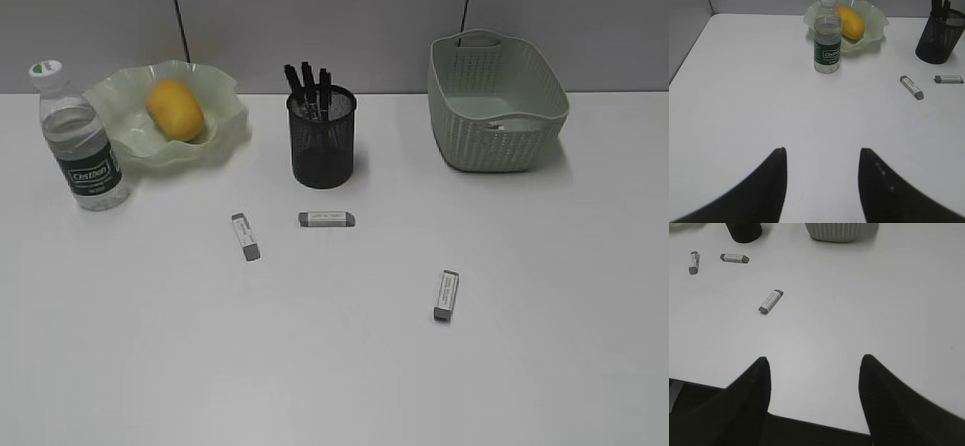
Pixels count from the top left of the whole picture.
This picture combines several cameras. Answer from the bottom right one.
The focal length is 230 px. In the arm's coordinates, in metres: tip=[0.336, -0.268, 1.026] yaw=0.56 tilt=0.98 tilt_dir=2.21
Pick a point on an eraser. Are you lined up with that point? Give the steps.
Eraser: pixel (771, 300)
Spot straight below the gripper: (833, 432)
Gap right in the picture ≈ -0.107 m
Gap up in the picture ≈ 0.236 m
Picture right, in the arm's axes = (cos(yaw), sin(yaw)) = (cos(0.56), sin(0.56)) = (0.847, 0.531)
Picture up, in the arm's axes = (-sin(yaw), cos(yaw)) = (-0.531, 0.847)
Move = gap right · picture right + gap up · picture up = -0.107 · (0.847, 0.531) + 0.236 · (-0.531, 0.847) = (-0.216, 0.143) m
Goal = tip + move = (0.336, -0.268) + (-0.216, 0.143) = (0.120, -0.125) m
Length of the move = √((-0.216)² + 0.143²) = 0.259 m
Lined up (within 0.02 m)? 0.259 ≥ 0.02, so no
